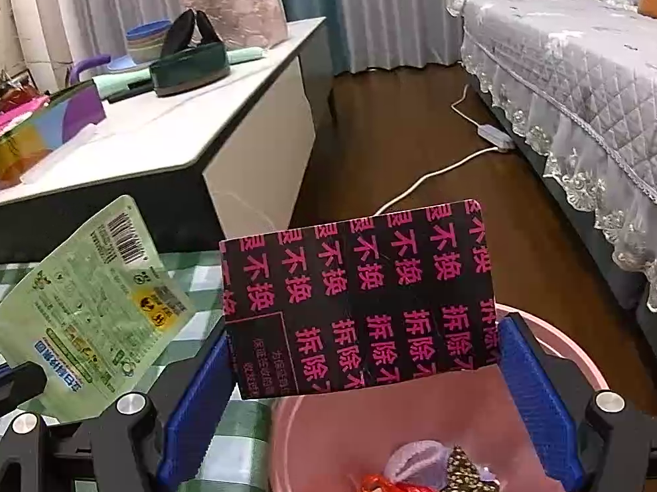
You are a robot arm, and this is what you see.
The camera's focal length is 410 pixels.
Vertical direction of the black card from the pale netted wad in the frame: up
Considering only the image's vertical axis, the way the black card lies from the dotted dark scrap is up.
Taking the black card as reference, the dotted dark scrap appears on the right side in the photo.
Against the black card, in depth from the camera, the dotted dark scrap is farther.
